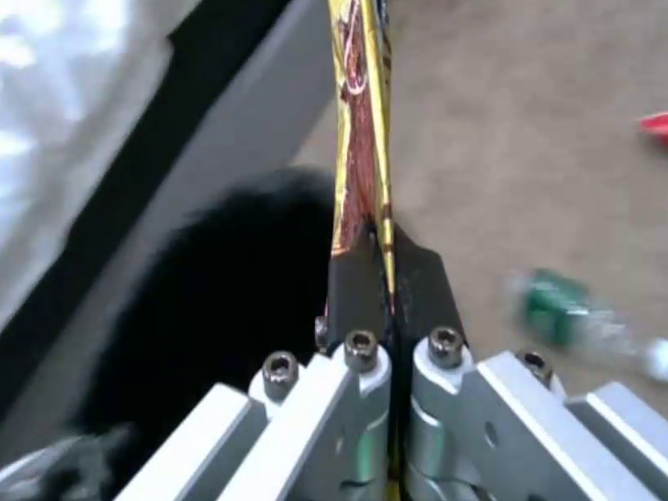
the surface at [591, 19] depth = 28.4 inches
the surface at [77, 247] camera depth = 26.3 inches
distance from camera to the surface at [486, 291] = 21.8 inches
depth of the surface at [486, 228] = 23.8 inches
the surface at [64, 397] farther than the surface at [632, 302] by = 9.5 inches
